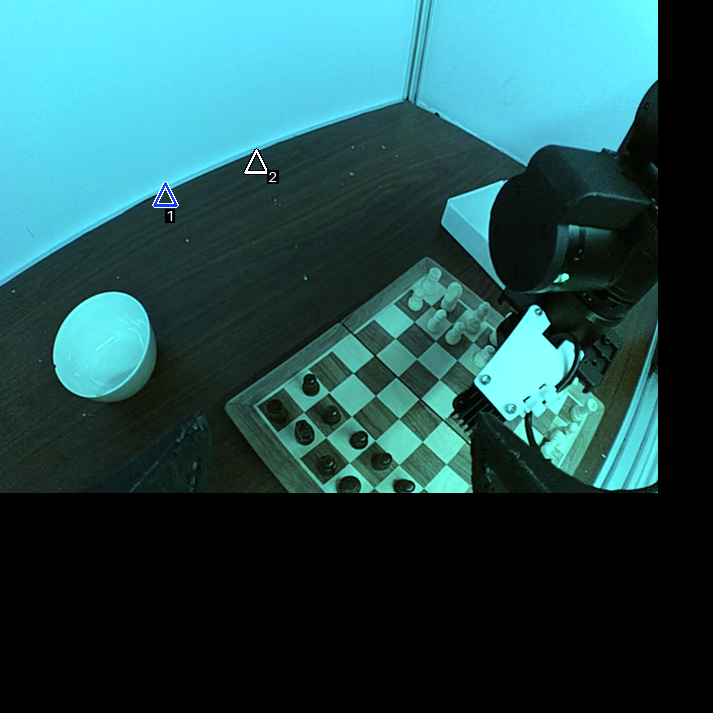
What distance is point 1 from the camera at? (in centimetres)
The camera sees point 1 at a depth of 51.6 centimeters.
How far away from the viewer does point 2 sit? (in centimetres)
The depth at point 2 is 57.9 centimeters.
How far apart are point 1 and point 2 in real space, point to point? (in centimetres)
Point 1 and point 2 are 16.8 centimeters apart.
